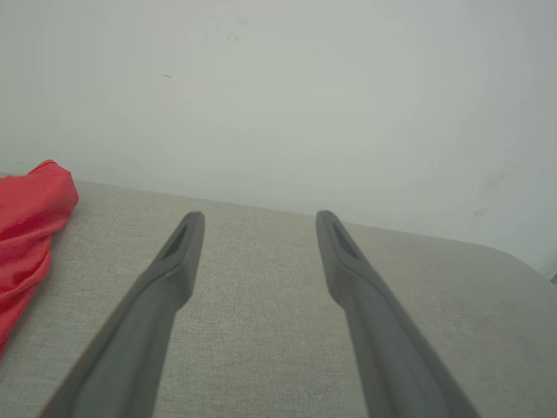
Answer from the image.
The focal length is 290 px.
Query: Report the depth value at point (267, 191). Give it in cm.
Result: 66.1
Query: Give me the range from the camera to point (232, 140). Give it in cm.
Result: 58.8
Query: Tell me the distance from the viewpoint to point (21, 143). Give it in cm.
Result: 52.3
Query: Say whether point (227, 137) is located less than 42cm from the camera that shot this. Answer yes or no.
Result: no
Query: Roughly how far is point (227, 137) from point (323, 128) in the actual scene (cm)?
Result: 20.6
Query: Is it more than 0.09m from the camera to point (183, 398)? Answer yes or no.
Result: yes
